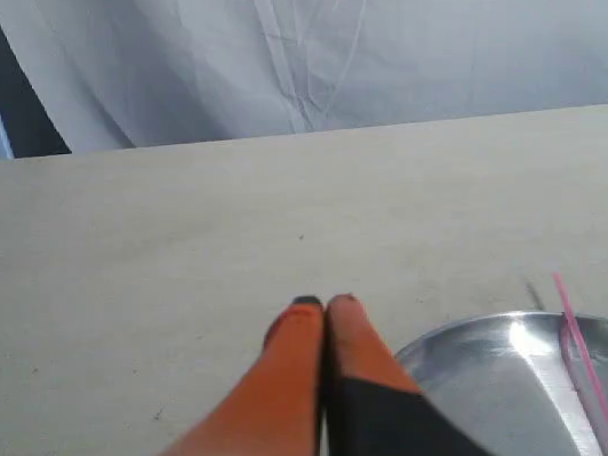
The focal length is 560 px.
the depth at the stick at (602,399)? [meters] Return JSON.
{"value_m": 0.331}
Give me the range from the camera to the surface at (401,414). [meters] Return JSON.
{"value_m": 0.076}
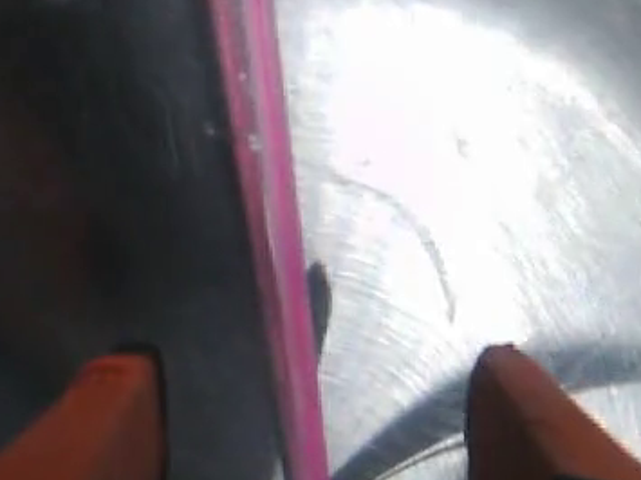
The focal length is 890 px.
the depth at the stick at (253,85)? [meters] Return JSON.
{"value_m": 0.129}
Give me the range from the camera to the shiny plate at (569,195). [meters] Return JSON.
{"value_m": 0.148}
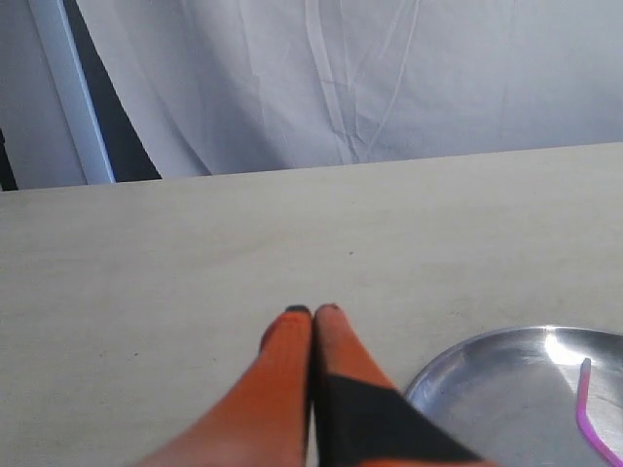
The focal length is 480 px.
the depth at the plate at (487,375)? [meters] Return JSON.
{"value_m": 0.335}
Give me the range from the camera to the stick at (584,413). [meters] Return JSON.
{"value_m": 0.309}
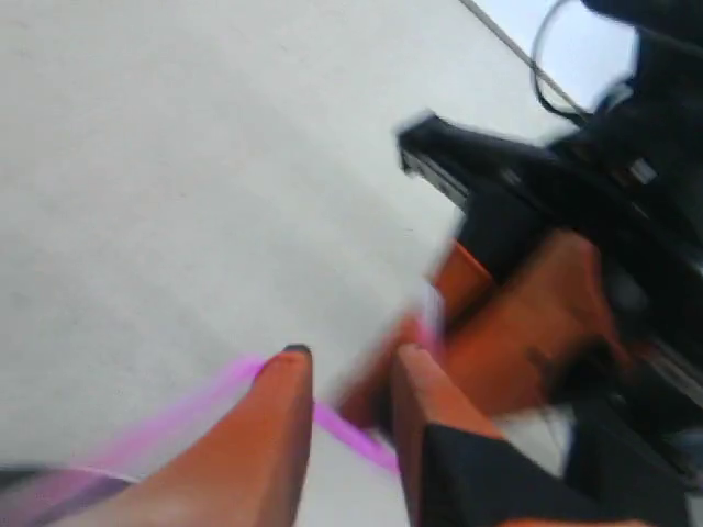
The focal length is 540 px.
the depth at the surface at (500,443)? [meters] Return JSON.
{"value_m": 0.079}
Give me the range from the camera to the surface at (549,192). [meters] Return JSON.
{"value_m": 0.178}
